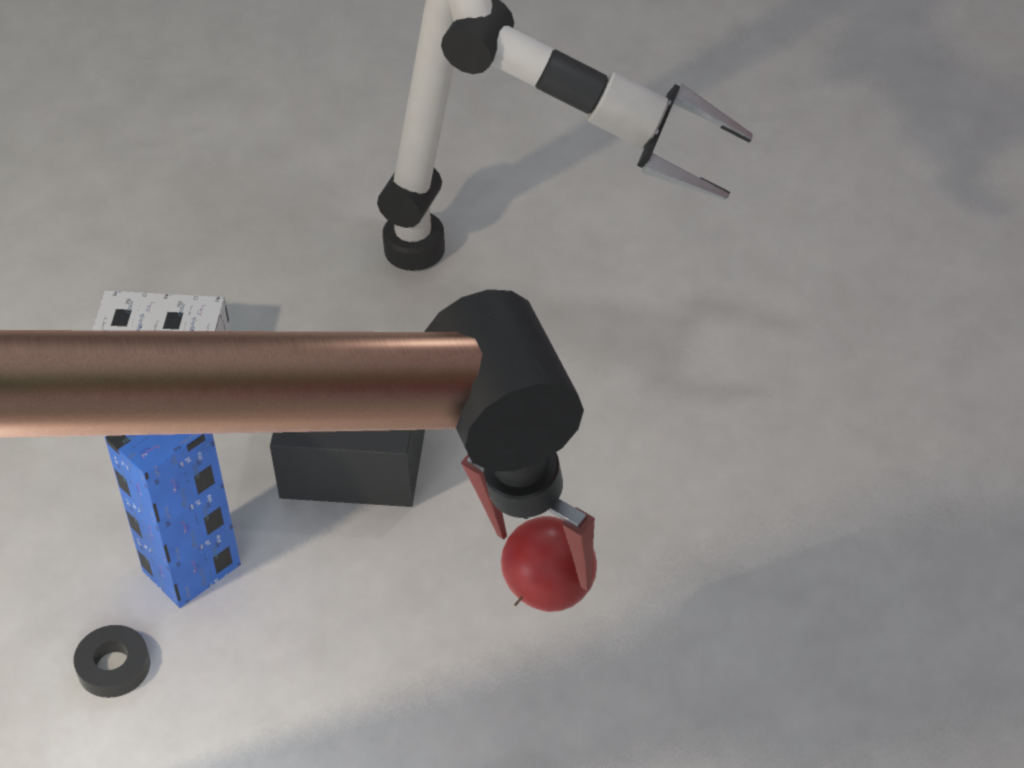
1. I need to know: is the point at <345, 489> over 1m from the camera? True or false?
true
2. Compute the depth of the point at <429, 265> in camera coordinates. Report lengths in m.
~2.18m
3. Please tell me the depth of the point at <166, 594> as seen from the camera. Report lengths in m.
~1.91m
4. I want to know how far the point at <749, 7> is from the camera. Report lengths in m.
~2.48m
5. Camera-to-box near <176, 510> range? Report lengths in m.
~1.80m
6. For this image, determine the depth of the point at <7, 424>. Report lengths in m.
~1.29m
